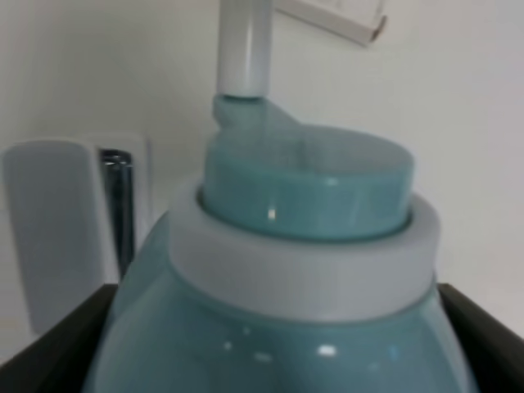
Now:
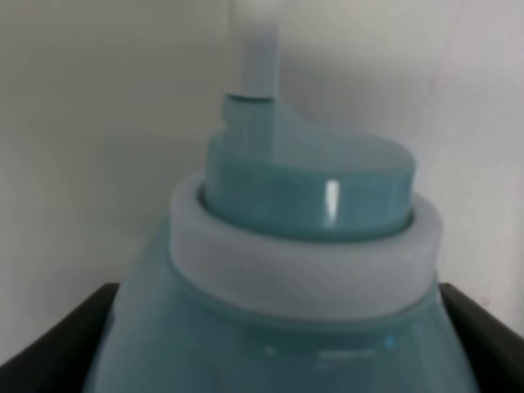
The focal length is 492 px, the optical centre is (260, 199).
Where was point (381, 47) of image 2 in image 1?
out of view
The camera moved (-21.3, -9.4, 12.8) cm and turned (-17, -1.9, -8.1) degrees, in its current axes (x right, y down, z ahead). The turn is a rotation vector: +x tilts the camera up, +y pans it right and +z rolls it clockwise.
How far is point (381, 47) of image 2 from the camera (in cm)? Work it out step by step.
Match in image 1: out of view, so can't triangulate
Depth by eye ≈ 15.9 cm
